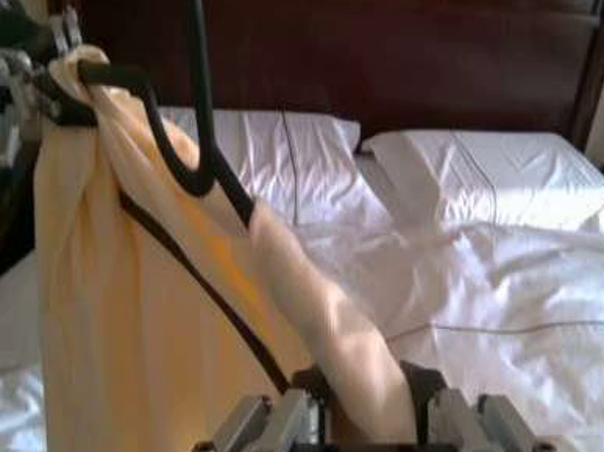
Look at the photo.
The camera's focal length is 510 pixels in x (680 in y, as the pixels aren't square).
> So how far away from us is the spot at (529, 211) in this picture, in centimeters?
about 148.1 centimeters
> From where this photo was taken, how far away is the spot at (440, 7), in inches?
about 65.4 inches
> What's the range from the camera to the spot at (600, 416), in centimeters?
about 93.4 centimeters
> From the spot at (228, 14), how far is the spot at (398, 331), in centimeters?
about 97.1 centimeters
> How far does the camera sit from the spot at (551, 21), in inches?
about 68.3 inches
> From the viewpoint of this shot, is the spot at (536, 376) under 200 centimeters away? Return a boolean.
true
